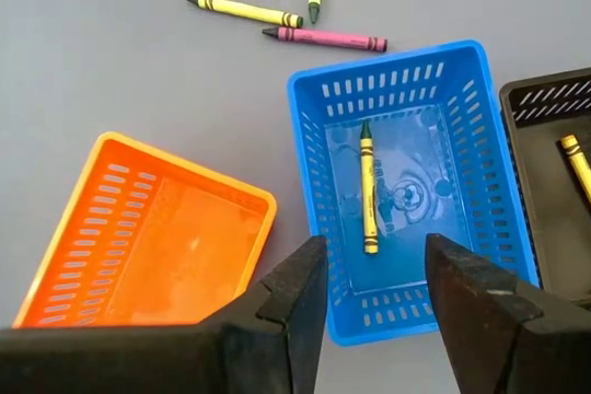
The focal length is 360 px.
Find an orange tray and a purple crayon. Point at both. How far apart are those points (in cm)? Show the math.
Orange tray: pixel (151, 256), depth: about 25.3 cm
Purple crayon: pixel (319, 37), depth: about 25.7 cm
Offset in the image plane: about 19.6 cm
Depth offset = 25.7 - 25.3 = 0.4 cm
Straight-line distance = sqrt(offset in the image plane^2 + depth offset^2) = sqrt(19.6^2 + 0.4^2) = 19.6 cm
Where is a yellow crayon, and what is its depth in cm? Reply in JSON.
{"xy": [587, 178], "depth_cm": 23.7}
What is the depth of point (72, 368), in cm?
3.6
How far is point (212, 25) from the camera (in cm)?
26.8
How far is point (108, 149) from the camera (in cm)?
20.9
